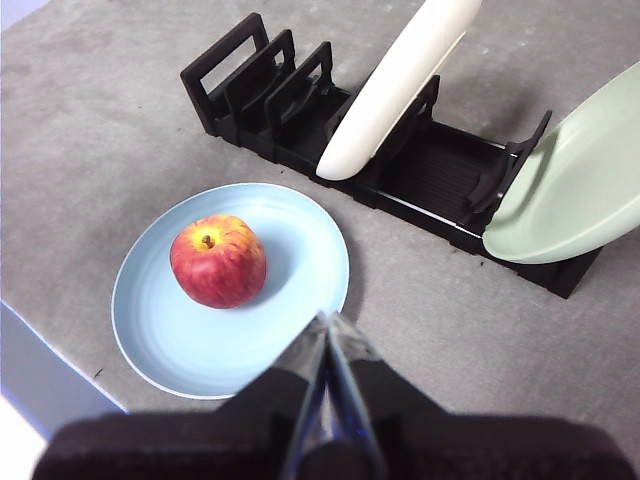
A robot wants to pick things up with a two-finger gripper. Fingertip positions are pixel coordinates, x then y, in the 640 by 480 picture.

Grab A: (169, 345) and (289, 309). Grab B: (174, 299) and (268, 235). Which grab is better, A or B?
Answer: B

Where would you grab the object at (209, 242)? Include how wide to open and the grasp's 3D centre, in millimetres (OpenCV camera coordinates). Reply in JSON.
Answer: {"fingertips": [[169, 294], [271, 235]], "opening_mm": 90, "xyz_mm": [-83, 20, 354]}

